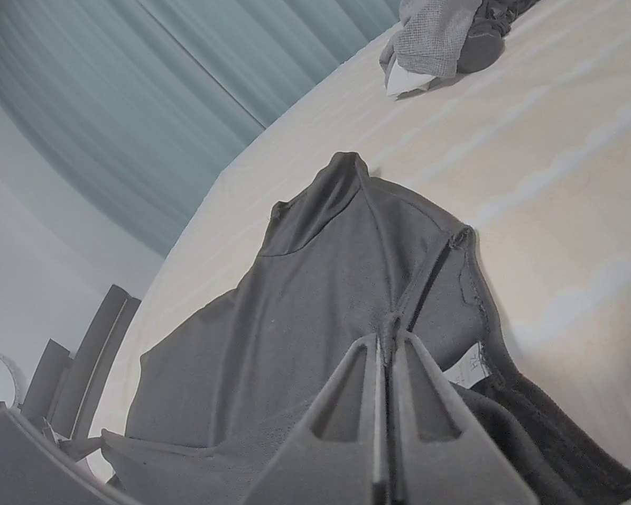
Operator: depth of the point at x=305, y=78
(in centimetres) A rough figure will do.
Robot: 137cm
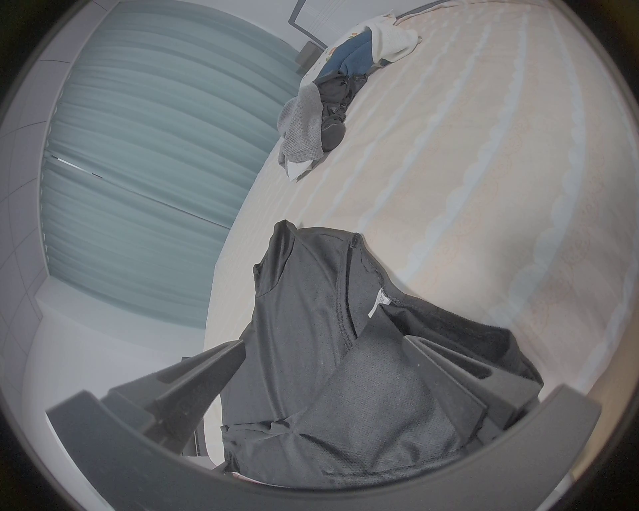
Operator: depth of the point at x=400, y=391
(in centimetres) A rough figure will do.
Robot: 9cm
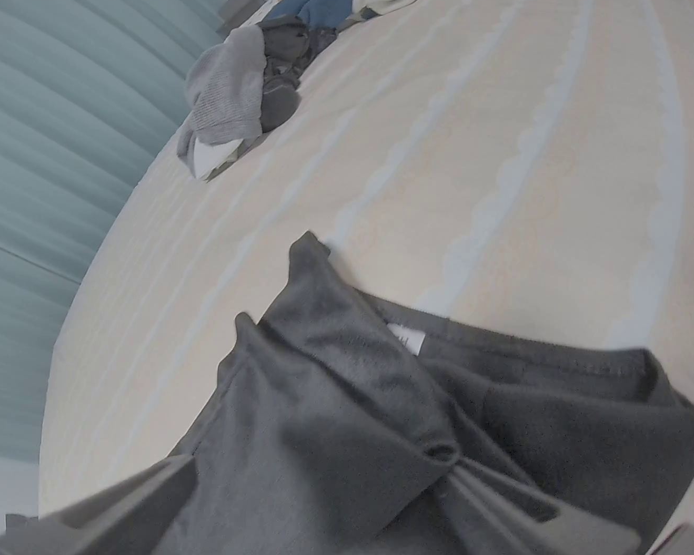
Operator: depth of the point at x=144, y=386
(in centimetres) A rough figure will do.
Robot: 21cm
